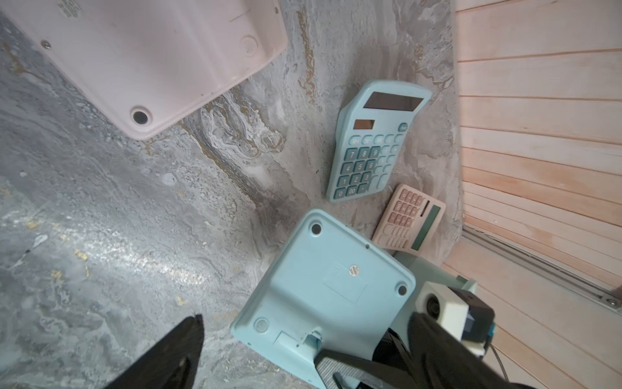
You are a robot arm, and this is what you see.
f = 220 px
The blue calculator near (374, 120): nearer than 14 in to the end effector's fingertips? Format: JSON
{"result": true}
